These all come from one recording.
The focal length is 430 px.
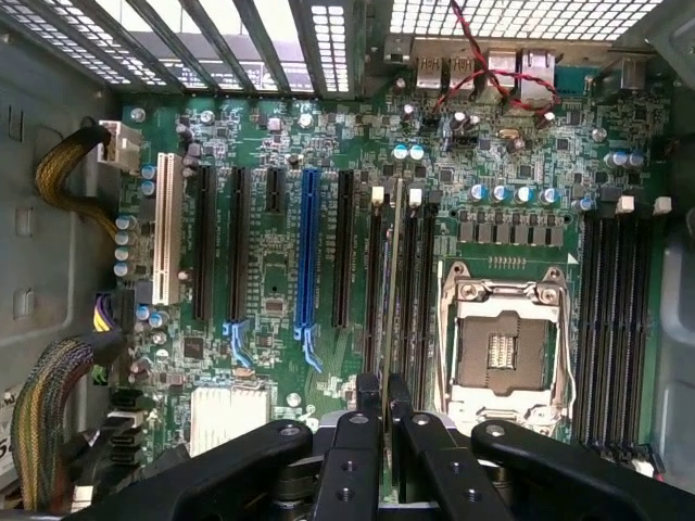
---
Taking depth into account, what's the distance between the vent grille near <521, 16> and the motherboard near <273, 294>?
roughly 7.4 inches
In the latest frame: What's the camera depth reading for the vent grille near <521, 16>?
roughly 7.4 inches
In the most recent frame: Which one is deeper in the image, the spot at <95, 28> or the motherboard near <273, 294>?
the motherboard near <273, 294>
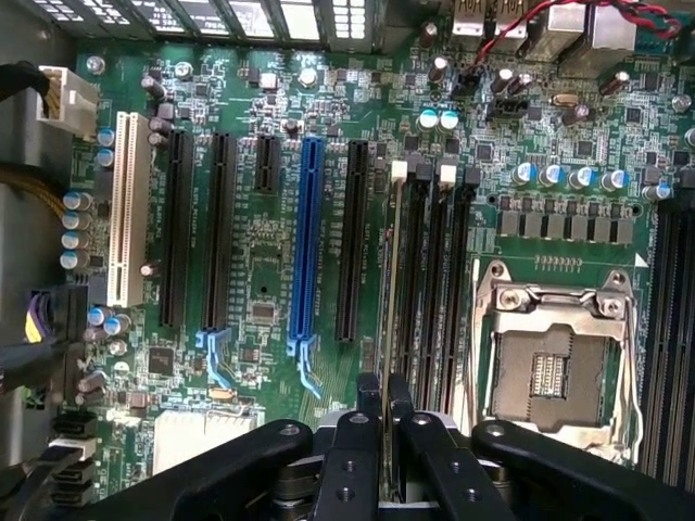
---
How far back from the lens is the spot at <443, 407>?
roughly 7.7 inches
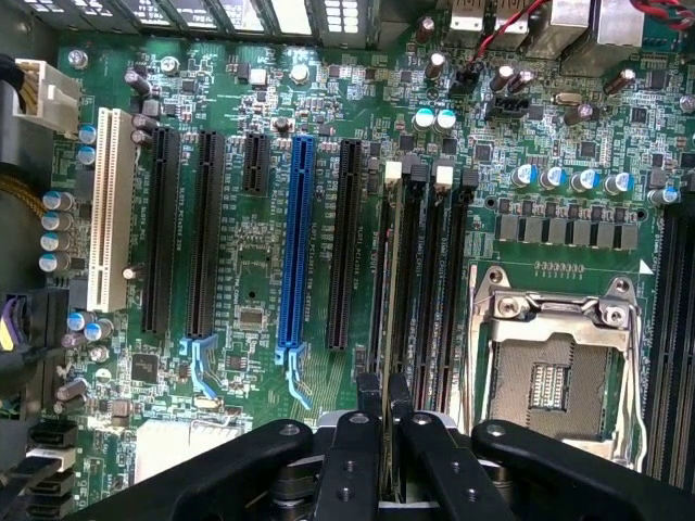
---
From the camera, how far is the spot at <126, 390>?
roughly 7.6 inches
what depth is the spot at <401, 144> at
roughly 7.4 inches
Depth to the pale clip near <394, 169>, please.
roughly 6.6 inches
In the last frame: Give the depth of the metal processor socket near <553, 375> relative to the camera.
roughly 7.3 inches
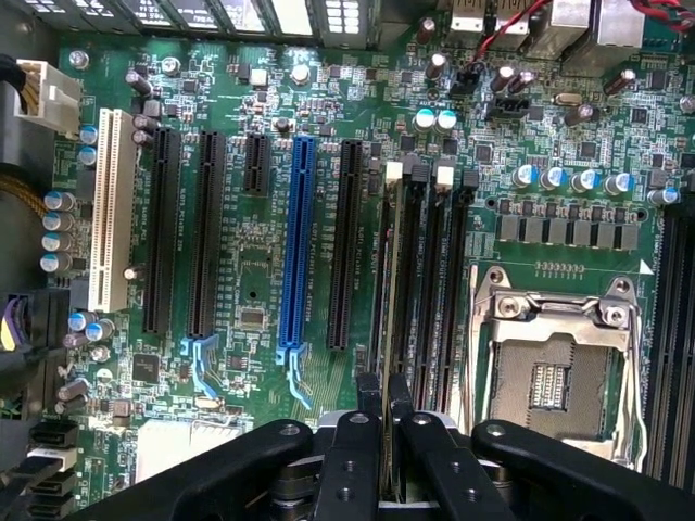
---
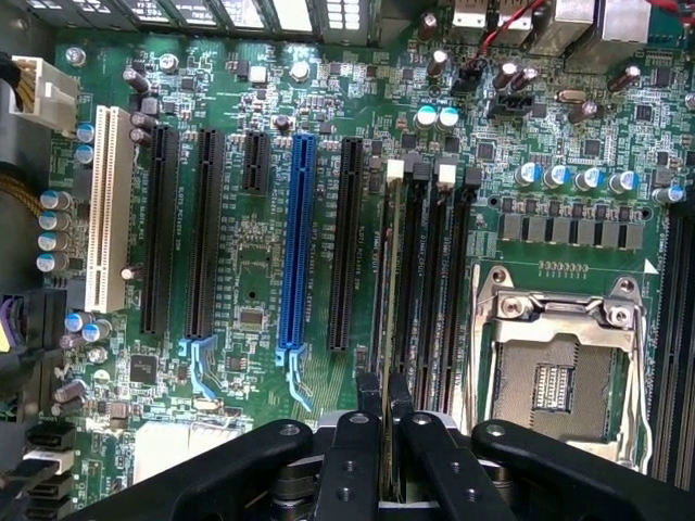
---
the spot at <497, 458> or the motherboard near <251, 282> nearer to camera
the spot at <497, 458>
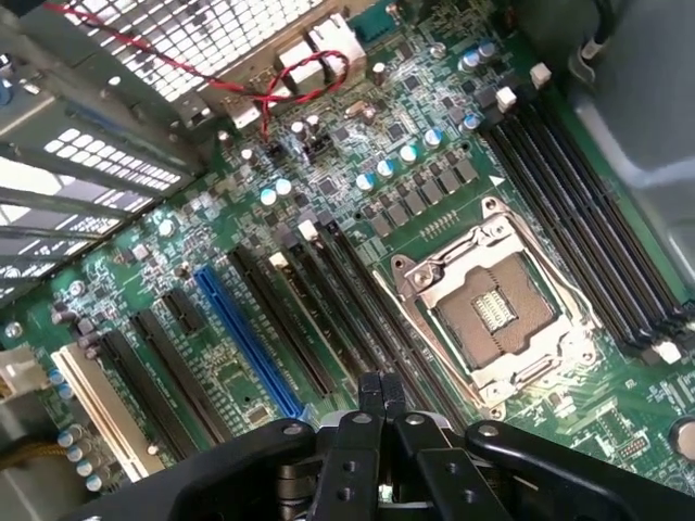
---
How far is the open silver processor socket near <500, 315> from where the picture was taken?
roughly 8.7 inches
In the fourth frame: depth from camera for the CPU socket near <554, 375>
roughly 7.4 inches
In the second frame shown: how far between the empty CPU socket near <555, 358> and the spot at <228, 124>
roughly 7.3 inches
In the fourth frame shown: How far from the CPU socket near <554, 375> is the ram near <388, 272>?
roughly 3.4 inches
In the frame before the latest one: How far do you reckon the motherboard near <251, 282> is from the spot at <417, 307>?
roughly 2.9 inches
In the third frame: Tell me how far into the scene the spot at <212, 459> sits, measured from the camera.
roughly 3.5 inches
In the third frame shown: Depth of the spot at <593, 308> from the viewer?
roughly 7.3 inches
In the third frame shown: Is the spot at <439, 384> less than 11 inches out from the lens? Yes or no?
yes
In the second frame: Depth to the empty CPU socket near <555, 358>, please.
roughly 7.7 inches
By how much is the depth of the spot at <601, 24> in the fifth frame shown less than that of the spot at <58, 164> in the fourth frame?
1.4 inches
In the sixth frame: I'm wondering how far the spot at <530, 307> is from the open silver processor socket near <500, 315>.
roughly 0.6 inches
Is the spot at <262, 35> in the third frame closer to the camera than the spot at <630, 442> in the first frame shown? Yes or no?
yes
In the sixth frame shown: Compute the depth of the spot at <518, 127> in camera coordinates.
roughly 8.5 inches
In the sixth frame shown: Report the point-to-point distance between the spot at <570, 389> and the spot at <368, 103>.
roughly 7.1 inches
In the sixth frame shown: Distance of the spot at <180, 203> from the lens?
roughly 8.9 inches
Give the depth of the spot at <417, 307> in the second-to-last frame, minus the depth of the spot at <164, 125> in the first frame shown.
-2.6 inches
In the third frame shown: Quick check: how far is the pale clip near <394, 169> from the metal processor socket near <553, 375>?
roughly 4.5 inches
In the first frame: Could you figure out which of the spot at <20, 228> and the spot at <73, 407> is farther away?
the spot at <73, 407>
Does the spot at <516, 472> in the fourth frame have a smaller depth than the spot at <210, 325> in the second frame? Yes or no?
yes
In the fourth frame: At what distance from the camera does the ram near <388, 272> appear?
roughly 7.4 inches
